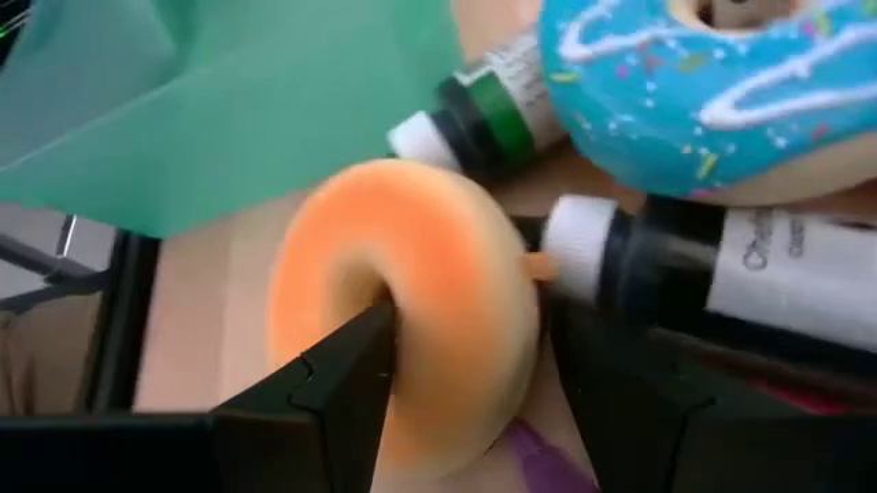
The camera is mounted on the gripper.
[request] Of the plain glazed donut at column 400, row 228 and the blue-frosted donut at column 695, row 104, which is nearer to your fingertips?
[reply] plain glazed donut
